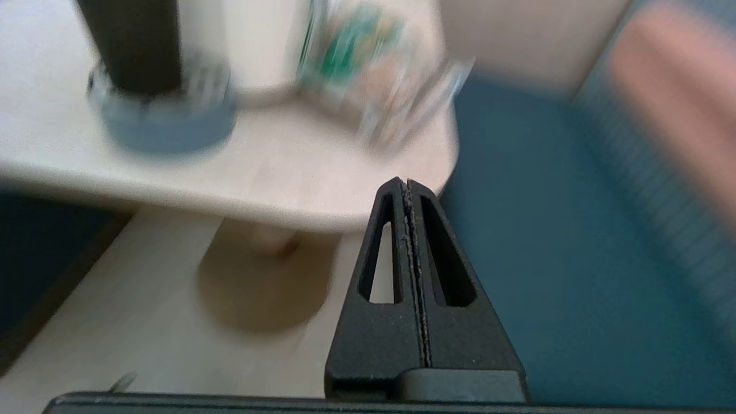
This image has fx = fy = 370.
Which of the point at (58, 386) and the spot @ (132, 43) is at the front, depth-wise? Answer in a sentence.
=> It's the spot @ (132, 43).
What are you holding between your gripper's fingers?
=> Nothing, as the fingers are closed together with no object between them.
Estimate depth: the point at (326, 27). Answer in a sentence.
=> Its depth is about 0.427 m.
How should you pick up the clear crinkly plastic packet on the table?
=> Grip it gently so that you don't crush or tear it.
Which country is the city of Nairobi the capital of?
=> Nairobi is the capital of Kenya.
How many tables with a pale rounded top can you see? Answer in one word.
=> One
